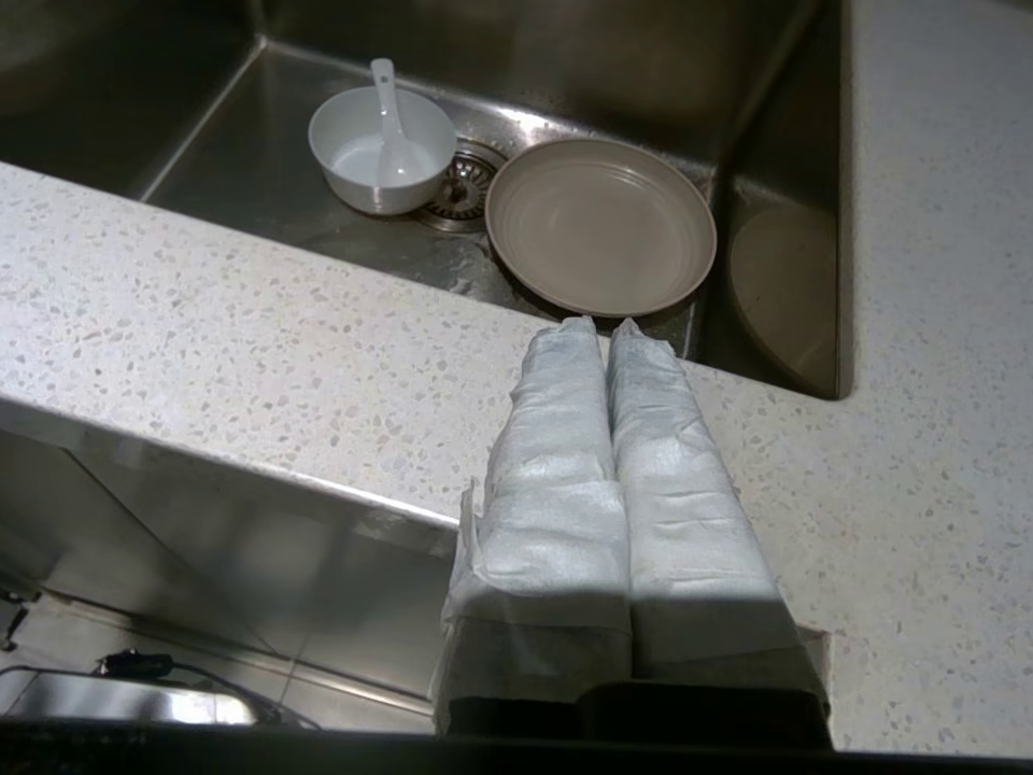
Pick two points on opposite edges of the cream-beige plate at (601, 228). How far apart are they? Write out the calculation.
True span ≈ 19.7 cm
Endpoints: (486, 209), (714, 247)
Span in the image = √((714 − 486)² + (247 − 209)²) = 231 px
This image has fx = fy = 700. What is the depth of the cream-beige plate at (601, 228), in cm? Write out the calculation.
Depth = focal length × true span / span in the image = 700 × 19.7 / 231 = 59.7 cm
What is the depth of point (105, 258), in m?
0.281
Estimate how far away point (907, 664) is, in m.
0.249
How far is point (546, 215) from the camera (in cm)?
61.4
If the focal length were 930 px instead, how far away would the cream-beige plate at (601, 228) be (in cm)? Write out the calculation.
Depth = focal length × true span / span in the image = 930 × 19.7 / 231 = 79.3 cm
